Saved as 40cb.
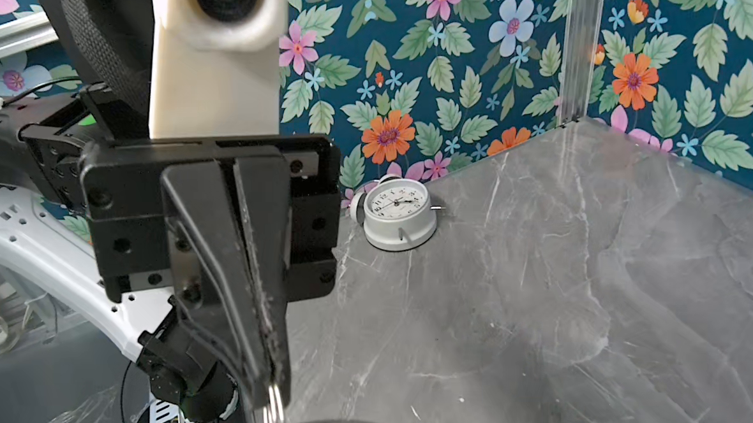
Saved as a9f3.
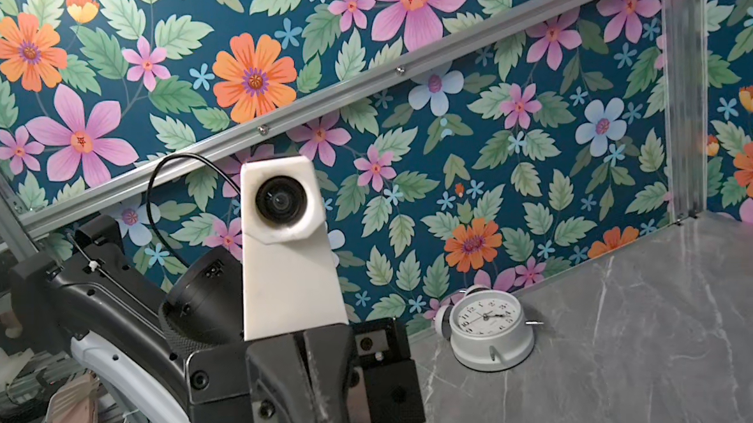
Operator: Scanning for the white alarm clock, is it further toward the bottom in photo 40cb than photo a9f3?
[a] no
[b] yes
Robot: [a]
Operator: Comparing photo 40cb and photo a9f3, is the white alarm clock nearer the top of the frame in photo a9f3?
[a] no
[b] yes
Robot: [a]
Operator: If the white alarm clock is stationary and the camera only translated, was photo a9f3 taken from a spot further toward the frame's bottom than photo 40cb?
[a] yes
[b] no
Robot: [b]
